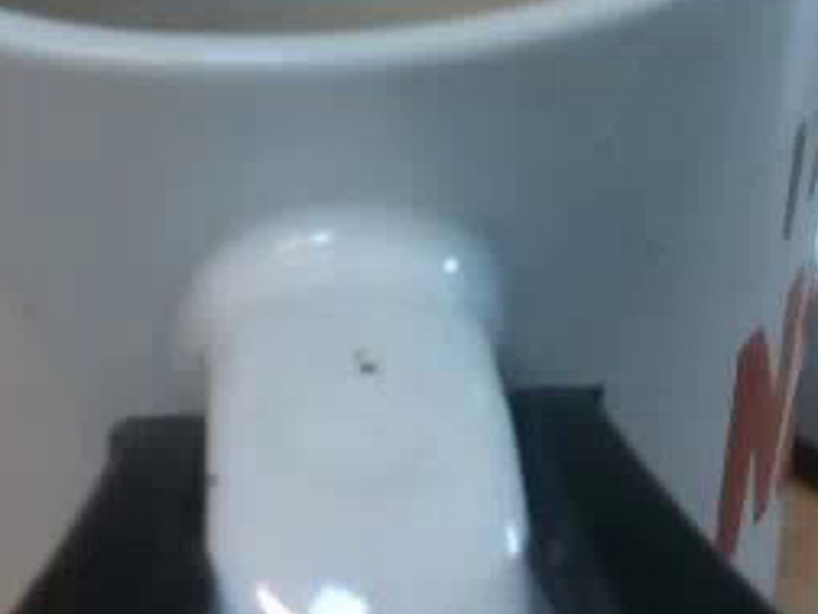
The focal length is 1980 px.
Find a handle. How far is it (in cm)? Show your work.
Location: (361, 449)
Edge pixels: (209, 541), (523, 517)
Span in pixels = sqrt((523 - 209)**2 + (541 - 517)**2) = 315 px
Actual span ~ 1.5 cm
Distance = focal length * actual span / span in pixels = 1980 * 1.5 / 315 = 9.4 cm
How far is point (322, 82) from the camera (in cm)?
11.2
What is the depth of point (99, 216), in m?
0.12
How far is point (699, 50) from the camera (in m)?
0.12
